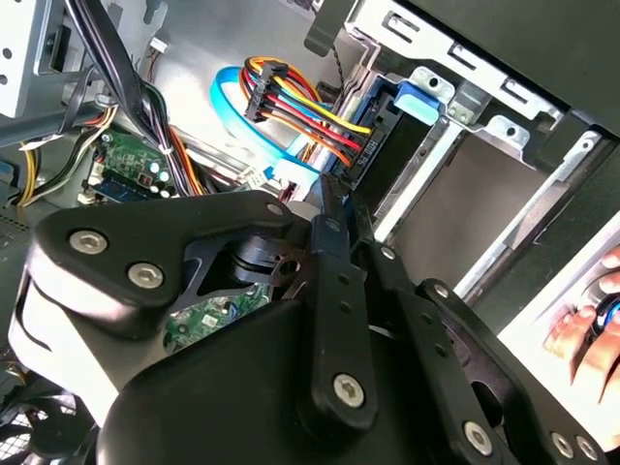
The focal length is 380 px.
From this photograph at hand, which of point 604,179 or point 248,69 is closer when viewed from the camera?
point 604,179

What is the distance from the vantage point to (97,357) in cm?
6.3

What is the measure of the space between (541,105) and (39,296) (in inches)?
6.05

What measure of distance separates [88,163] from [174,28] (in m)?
0.129

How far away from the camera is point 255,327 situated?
3.06 inches

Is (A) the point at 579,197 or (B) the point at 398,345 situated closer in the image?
(B) the point at 398,345

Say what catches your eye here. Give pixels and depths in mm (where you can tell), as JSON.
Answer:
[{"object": "disk", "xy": [403, 142], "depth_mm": 156}, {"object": "plugged multicoloured cable", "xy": [310, 111]}]

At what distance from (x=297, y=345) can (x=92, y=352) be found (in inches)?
1.45

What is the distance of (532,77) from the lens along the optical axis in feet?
0.408

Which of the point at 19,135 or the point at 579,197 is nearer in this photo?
the point at 579,197

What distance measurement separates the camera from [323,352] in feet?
0.227

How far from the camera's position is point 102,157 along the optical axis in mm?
298

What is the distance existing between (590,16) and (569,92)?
0.022 metres

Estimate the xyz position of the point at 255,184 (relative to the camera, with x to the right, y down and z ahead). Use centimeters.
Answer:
(-3.8, -3.2, 27.0)

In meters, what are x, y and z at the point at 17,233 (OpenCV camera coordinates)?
(-0.222, 0.003, 0.289)

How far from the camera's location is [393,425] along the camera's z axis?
0.231 feet

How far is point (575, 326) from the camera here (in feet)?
1.132

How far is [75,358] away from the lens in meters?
0.067
